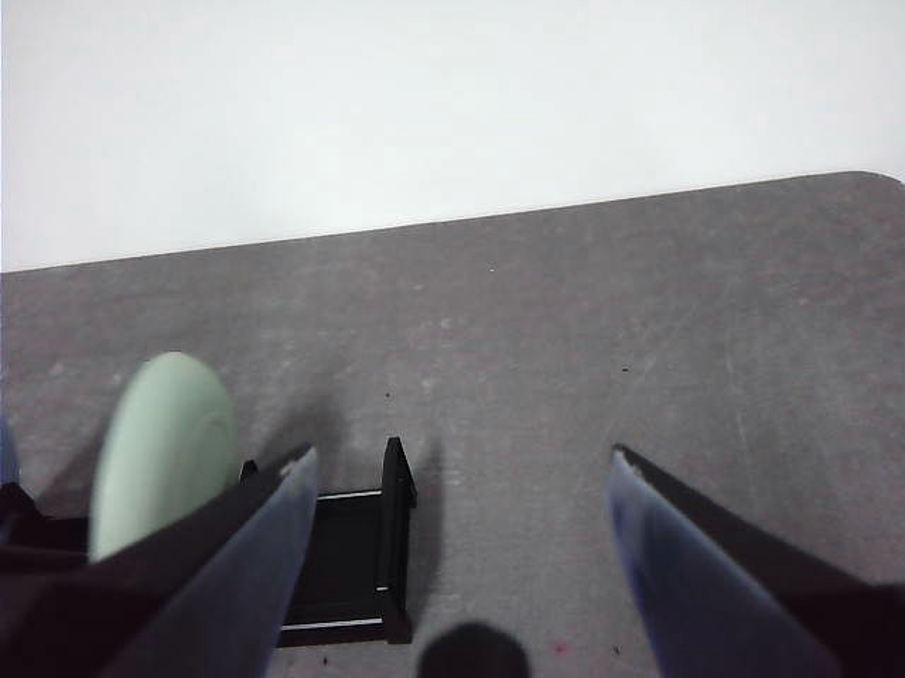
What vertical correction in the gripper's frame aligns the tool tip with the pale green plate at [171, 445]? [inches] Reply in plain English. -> You'd move 4.2 inches down.
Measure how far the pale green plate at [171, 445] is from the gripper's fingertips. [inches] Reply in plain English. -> That's about 10.5 inches.
